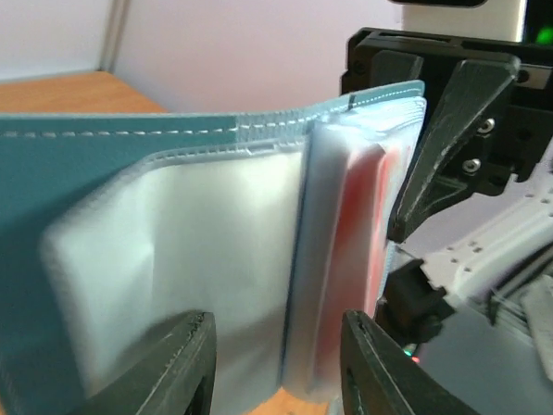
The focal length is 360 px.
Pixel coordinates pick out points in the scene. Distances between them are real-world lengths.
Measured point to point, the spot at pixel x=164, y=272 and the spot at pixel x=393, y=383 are 5 centimetres apart.
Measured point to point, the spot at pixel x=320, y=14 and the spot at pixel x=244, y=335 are 68 centimetres apart.
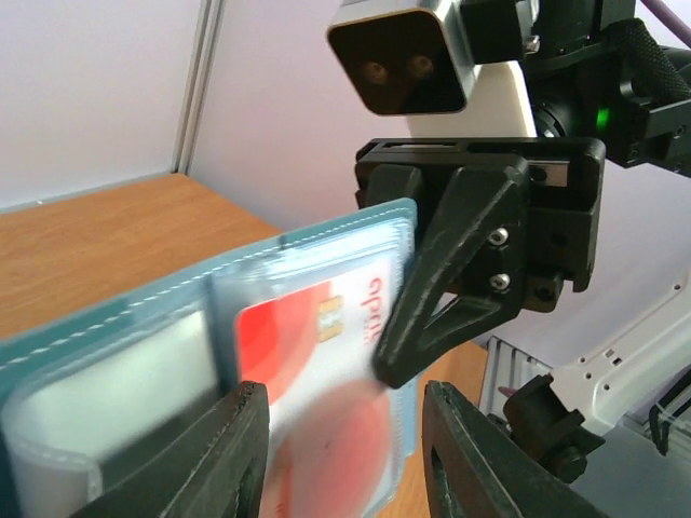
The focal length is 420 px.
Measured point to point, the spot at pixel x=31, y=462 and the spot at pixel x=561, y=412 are 47 centimetres apart.
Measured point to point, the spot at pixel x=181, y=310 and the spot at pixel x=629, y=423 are 84 centimetres apart.
